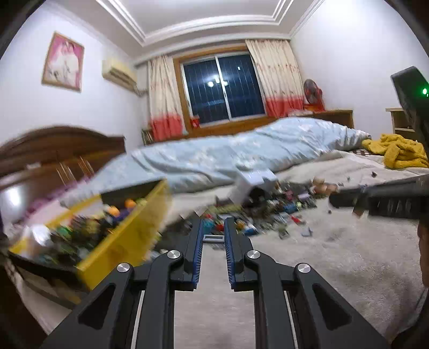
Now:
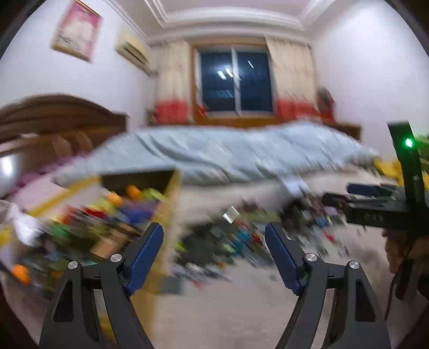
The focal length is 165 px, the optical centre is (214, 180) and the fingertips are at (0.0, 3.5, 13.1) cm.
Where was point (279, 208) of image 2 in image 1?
[246, 200]
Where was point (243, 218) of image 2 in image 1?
[211, 212]
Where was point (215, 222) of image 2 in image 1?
[188, 218]
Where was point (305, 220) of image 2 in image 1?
[272, 208]
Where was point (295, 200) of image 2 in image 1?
[257, 190]
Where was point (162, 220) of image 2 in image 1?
[137, 218]
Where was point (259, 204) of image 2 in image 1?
[229, 199]
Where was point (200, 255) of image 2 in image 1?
[172, 243]
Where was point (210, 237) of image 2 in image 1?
[183, 230]
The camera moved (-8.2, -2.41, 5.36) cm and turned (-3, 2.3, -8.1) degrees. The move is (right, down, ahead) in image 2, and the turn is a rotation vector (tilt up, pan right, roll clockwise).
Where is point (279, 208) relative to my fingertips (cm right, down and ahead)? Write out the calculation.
Same point in image 1: (246, 200)
Lens distortion: too large to triangulate
Depth: about 30.4 cm
Right of the camera: about 12.8 cm
Down from the camera: about 5.5 cm
Offset = (right, down, depth) - fingertips = (12.8, 5.5, 30.4) - (0.0, 3.5, 13.1) = (12.8, 2.0, 17.3) cm
Would the fingertips close on that exact spot? no
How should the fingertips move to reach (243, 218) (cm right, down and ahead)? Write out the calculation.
Same point in image 1: (211, 212)
Lens distortion: small
With the camera's turn undone = (211, 212) rotated by (3, -2.3, 8.1) degrees = (201, 202)
Shift in x = 201 - 243 = -42 px
Pixels from centre = 201 - 214 = -13 px
Depth = (focal length * move right - pixels from centre * move ahead) / shift = (165 * (-8.2) - (-13) * 5.36) / (-42) = (-1353 - (-69.68)) / (-42) = -1283.32 / (-42) = 30.6 cm
Right of the camera: about 5.5 cm
Down from the camera: about 7.1 cm
Offset = (right, down, depth) - fingertips = (5.5, 7.1, 30.6) - (0.0, 3.5, 13.1) = (5.5, 3.6, 17.5) cm
Would the fingertips close on that exact spot? no
